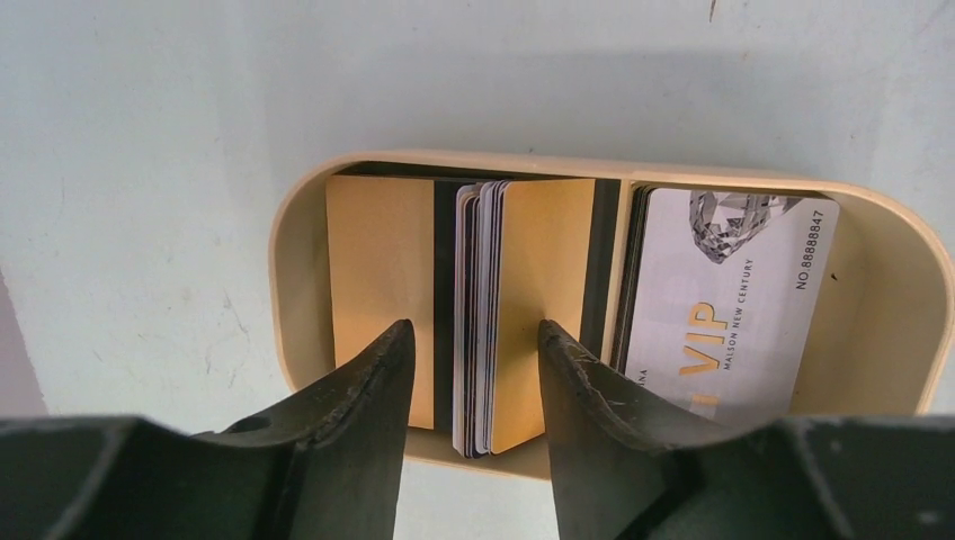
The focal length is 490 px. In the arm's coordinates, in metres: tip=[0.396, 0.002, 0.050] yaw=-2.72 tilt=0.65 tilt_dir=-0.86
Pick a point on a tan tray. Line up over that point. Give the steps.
Tan tray: at (880, 334)
Where the gripper would land: (474, 329)
Error right in the picture ~ 0.117 m
Error up in the picture ~ 0.002 m
Picture right, in the arm's axes = (cos(yaw), sin(yaw)) = (cos(-2.72), sin(-2.72)) = (-0.912, -0.409)
Picture up, in the arm's axes = (-sin(yaw), cos(yaw)) = (0.409, -0.912)
Move = error right * picture right + error up * picture up = 0.117 * (-0.912, -0.409) + 0.002 * (0.409, -0.912) = (-0.106, -0.050) m
New position = tip + move = (0.396, 0.002) + (-0.106, -0.050) = (0.290, -0.048) m
Length of the move = sqrt((-0.106)**2 + (-0.050)**2) = 0.117 m
Lined up before the move (within 0.02 m)? 0.117 >= 0.02, so no
